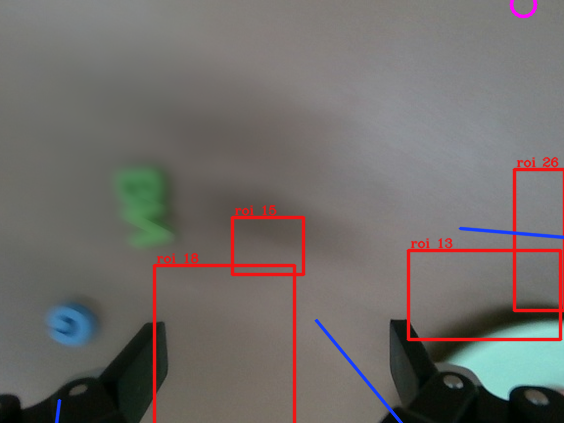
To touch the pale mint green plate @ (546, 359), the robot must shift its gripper nineteen centimetres right, eight centimetres down and ten centimetres forward.
